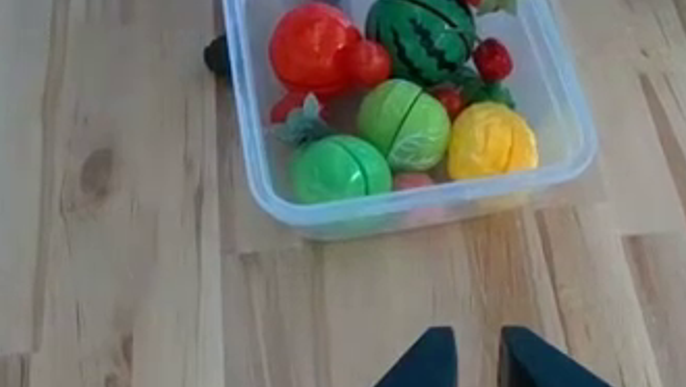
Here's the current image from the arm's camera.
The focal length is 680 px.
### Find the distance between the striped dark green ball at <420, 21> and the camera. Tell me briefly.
About 38.6 cm.

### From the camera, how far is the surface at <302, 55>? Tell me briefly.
Somewhere near 41.3 cm.

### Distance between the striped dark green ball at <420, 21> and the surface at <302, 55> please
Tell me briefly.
Around 7.5 cm, point to point.

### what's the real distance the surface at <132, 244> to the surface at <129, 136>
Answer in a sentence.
My estimate is 7.5 cm.

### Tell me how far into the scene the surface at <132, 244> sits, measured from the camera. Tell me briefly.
Estimated at 39.1 cm.

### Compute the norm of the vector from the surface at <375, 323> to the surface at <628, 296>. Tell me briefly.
Just about 14.8 cm.

